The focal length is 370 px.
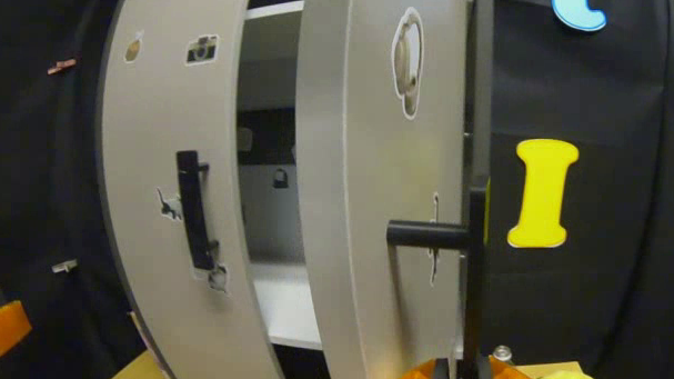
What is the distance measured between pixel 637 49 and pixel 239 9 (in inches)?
41.93

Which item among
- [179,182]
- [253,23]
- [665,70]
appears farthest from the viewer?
[665,70]

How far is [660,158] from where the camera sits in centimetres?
71.0

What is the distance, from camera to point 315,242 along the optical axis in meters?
0.102

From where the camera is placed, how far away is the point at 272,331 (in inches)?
18.38

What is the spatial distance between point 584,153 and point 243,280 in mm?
885

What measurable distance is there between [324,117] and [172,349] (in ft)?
1.959

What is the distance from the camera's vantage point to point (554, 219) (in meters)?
0.820

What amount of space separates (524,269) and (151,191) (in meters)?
0.914

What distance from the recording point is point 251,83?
2.387 feet

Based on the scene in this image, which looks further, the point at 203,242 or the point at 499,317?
the point at 499,317

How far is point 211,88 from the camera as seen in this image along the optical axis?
378mm

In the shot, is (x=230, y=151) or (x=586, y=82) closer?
(x=230, y=151)

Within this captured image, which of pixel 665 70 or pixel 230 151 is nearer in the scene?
pixel 230 151

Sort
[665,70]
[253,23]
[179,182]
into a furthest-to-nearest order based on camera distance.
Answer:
[665,70]
[253,23]
[179,182]

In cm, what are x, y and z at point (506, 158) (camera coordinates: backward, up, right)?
(-82.4, 9.4, 42.8)

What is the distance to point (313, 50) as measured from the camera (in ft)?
0.303

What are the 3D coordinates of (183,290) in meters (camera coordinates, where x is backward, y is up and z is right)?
(-0.461, -0.153, -0.231)

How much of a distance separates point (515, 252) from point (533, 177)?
0.800 ft

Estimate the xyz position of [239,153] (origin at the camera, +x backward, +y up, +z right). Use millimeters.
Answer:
(-761, 87, -219)

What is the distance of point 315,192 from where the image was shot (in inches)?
3.89

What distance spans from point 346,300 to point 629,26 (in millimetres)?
1182

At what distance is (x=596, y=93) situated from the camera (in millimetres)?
744
